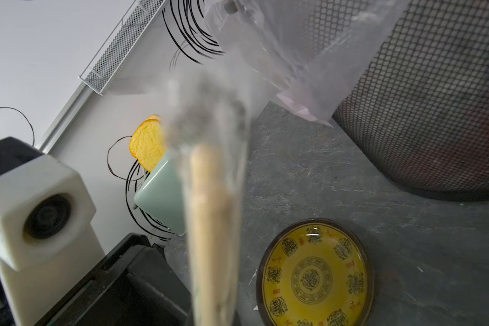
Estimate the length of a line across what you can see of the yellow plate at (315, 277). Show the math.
Actual size ≈ 14.4 cm
Edge pixels: (257, 288), (373, 283)
Apparent size = √((373 - 257)² + (288 - 283)²) = 116 px
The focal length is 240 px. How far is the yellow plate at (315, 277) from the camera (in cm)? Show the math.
Distance from the camera = focal length × actual size / apparent size = 240 × 14.4 / 116 = 29.8 cm
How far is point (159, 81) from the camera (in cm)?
64.3
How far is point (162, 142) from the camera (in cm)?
54.1
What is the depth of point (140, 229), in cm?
71.0
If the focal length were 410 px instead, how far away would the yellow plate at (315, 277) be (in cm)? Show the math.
Distance from the camera = focal length × actual size / apparent size = 410 × 14.4 / 116 = 50.9 cm
